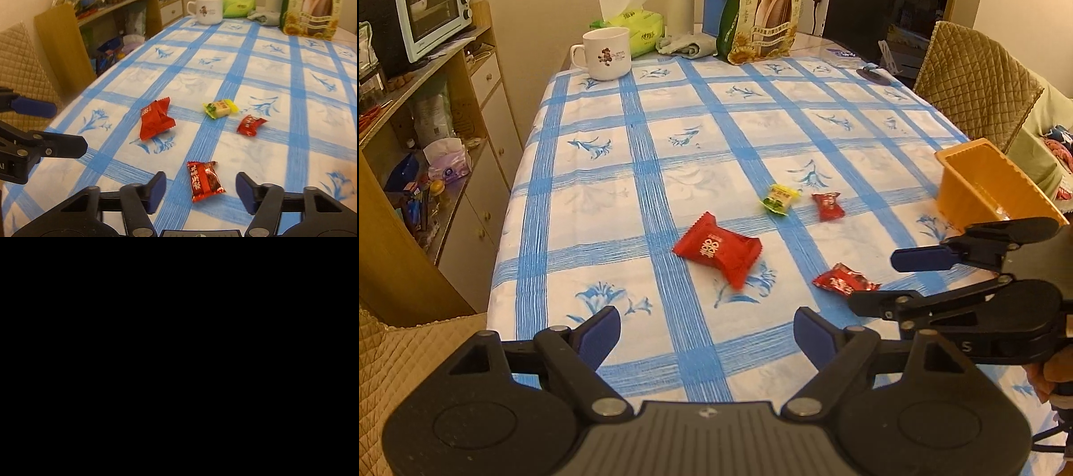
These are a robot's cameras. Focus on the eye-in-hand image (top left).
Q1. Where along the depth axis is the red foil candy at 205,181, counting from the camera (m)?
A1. 0.193 meters.

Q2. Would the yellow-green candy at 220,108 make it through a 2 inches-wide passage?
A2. Yes.

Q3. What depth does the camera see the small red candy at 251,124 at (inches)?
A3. 9.5 inches.

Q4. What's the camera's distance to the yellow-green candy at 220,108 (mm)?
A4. 267 millimeters.

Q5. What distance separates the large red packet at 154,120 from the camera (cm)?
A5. 24.3 centimeters.

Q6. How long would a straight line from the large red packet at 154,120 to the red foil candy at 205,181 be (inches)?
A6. 3.9 inches.

